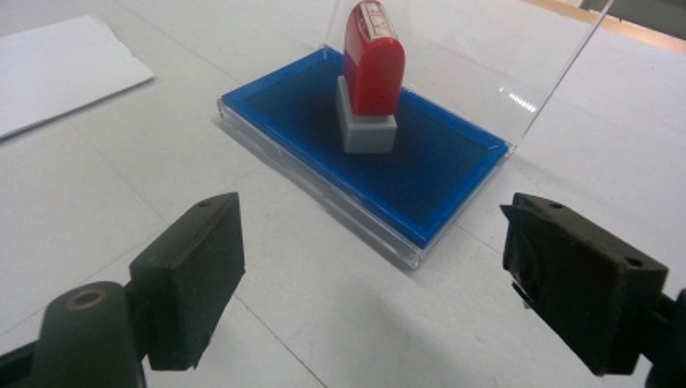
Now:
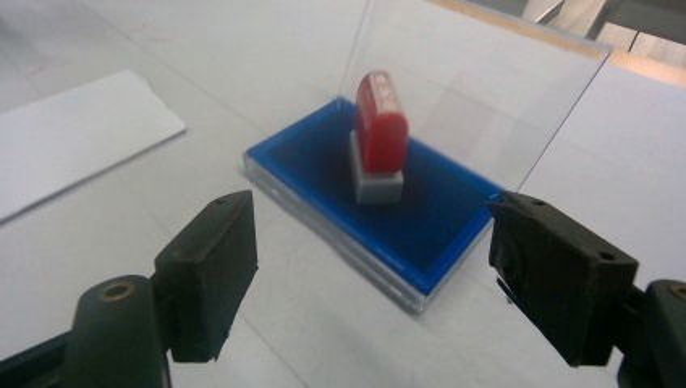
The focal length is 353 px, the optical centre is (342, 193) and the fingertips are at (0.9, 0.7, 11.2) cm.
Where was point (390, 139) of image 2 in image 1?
[384, 73]
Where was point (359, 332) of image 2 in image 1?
[348, 289]
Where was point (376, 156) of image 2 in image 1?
[367, 93]
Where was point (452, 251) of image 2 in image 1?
[449, 203]
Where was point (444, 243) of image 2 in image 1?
[441, 194]
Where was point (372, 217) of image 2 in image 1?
[362, 166]
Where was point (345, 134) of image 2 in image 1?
[331, 83]
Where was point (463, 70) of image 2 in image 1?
[456, 29]
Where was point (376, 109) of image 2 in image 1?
[368, 36]
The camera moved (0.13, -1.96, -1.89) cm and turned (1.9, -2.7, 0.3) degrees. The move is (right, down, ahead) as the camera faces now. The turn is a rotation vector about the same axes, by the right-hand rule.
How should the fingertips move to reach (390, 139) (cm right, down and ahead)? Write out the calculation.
Match in image 1: (384, 73)
Lens distortion: small
With the camera's turn undone = (384, 73) rotated by (-1.9, 2.7, -0.3) degrees = (400, 85)
Parallax in y = 85 - 139 = -54 px
Pixels from centre = 85 - 193 = -108 px
Depth = (focal length * move down - pixels from centre * move ahead) / parallax = (353 * (-1.96) - (-108) * (-1.89)) / (-54) = (-691.88 - 204.12) / (-54) = -896 / (-54) = 16.6 cm
Right of the camera = (x - centre x) * depth / focal length = (390 - 342) * 16.6 / 353 = 2.3 cm
Down from the camera = (y - centre y) * depth / focal length = (139 - 193) * 16.6 / 353 = -2.5 cm
From the fingertips = (right, down, depth) - fingertips = (2.3, -2.5, 16.6) - (0.9, 0.7, 11.2) = (1.4, -3.2, 5.4) cm
Between the fingers? no
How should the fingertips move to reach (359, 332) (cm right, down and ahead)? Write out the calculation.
Match in image 1: (348, 289)
Lens distortion: small
With the camera's turn undone = (348, 289) rotated by (-1.9, 2.7, -0.3) degrees = (365, 302)
Parallax in y = 302 - 332 = -30 px
Pixels from centre = 302 - 193 = 109 px
Depth = (focal length * move down - pixels from centre * move ahead) / parallax = (353 * (-1.96) - 109 * (-1.89)) / (-30) = (-691.88 - (-206.01)) / (-30) = -485.87 / (-30) = 16.2 cm
Right of the camera = (x - centre x) * depth / focal length = (359 - 342) * 16.2 / 353 = 0.8 cm
Down from the camera = (y - centre y) * depth / focal length = (332 - 193) * 16.2 / 353 = 6.4 cm
From the fingertips = (right, down, depth) - fingertips = (0.8, 6.4, 16.2) - (0.9, 0.7, 11.2) = (-0.1, 5.7, 5.0) cm
Between the fingers? no
